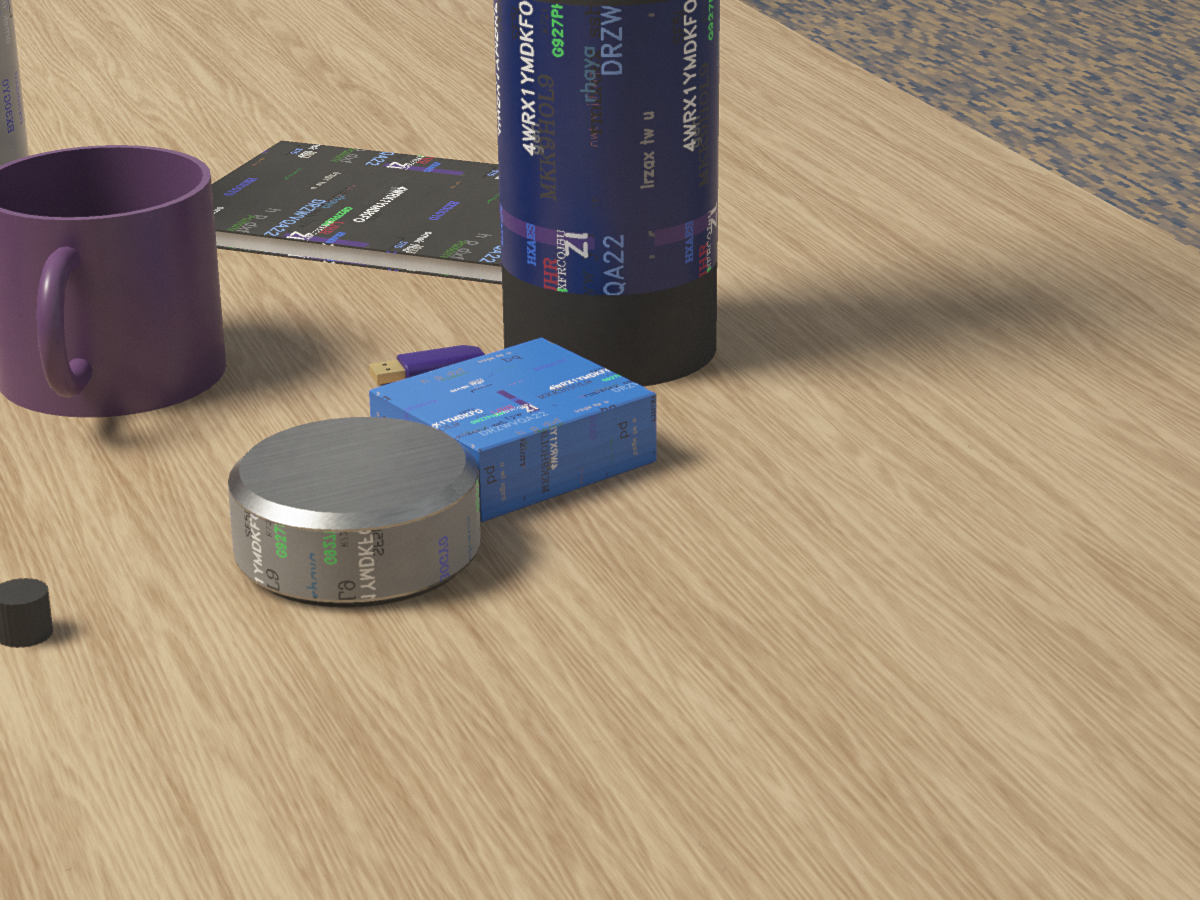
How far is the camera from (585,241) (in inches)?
37.85

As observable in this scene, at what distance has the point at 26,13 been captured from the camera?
152.3cm

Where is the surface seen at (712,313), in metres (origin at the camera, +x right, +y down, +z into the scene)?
(0.046, -0.055, 1.005)

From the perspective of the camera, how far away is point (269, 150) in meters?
1.240

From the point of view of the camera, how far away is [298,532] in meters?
0.810

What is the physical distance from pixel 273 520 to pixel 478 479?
0.251 feet

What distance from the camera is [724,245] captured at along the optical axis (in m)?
1.135

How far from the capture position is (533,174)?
0.961 metres

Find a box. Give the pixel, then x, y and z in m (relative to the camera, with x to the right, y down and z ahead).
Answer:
[531,420], at (-0.025, -0.011, 0.889)

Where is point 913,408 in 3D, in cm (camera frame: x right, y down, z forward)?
(12.2, -1.6, 96.6)

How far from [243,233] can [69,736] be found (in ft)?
1.385

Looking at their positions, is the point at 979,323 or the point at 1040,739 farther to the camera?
the point at 979,323

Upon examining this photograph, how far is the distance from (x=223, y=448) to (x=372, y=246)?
19.9cm

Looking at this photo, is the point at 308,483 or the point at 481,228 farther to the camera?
the point at 481,228

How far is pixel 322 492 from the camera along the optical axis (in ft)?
2.699

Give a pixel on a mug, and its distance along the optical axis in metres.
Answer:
(108, 281), 0.945 metres

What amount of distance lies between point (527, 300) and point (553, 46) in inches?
4.23

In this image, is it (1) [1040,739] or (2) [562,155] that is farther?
(2) [562,155]

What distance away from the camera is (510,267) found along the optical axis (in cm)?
99.1
